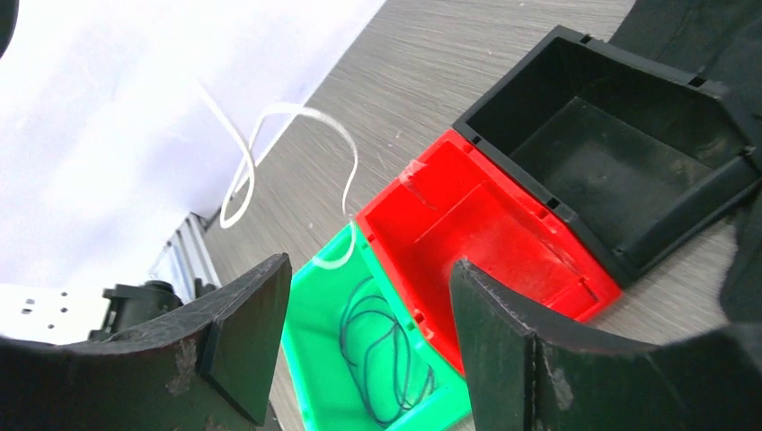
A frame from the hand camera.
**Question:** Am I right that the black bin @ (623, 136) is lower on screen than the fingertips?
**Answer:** no

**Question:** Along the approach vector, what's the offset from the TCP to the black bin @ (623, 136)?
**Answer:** about 7.1in

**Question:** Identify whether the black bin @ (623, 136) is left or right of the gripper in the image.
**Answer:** right

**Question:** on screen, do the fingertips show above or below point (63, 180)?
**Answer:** below

